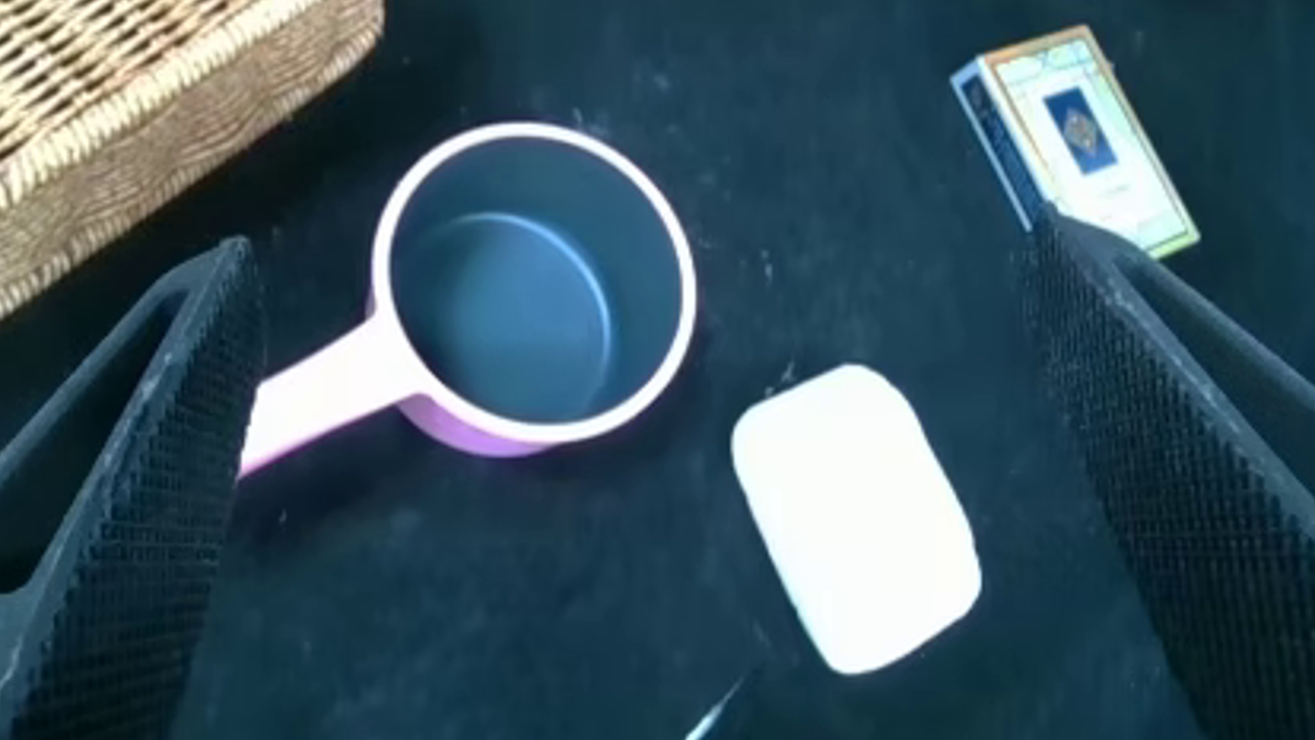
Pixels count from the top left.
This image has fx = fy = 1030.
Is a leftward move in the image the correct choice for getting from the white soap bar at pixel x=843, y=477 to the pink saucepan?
yes
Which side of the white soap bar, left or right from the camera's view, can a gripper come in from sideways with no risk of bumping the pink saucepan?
right
